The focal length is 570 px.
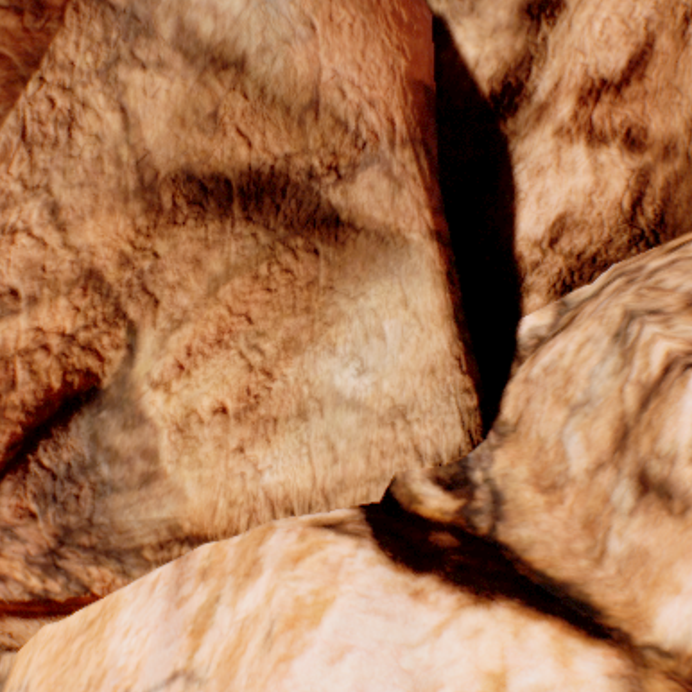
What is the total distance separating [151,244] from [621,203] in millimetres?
4342

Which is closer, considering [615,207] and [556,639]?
[556,639]

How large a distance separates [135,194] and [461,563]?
10.4 ft

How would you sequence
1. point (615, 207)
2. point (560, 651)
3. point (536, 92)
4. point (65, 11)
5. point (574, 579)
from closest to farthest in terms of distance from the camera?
point (560, 651), point (574, 579), point (65, 11), point (536, 92), point (615, 207)

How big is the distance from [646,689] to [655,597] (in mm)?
523

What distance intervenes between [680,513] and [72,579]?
398cm

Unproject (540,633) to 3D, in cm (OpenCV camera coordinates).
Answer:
(84, 126, 272)

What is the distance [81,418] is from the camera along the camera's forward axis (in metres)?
3.87

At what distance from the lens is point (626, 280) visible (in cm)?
501

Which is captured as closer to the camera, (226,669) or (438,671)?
(438,671)

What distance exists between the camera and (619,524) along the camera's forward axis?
10.9 ft

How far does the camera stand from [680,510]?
2895 mm

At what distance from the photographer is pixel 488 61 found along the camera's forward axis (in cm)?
516

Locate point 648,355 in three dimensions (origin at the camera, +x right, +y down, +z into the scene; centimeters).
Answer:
(182, 4, 373)

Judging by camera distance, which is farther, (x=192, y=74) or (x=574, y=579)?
(x=192, y=74)

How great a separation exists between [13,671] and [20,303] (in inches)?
131

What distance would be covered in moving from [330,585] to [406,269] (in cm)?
241

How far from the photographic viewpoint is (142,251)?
156 inches

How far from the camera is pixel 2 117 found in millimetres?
3701

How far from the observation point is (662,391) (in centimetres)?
343

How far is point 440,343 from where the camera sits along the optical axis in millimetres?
4607

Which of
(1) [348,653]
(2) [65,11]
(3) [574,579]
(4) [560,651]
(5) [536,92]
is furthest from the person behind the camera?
(5) [536,92]

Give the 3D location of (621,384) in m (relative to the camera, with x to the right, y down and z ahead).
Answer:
(1.74, 0.23, 3.91)
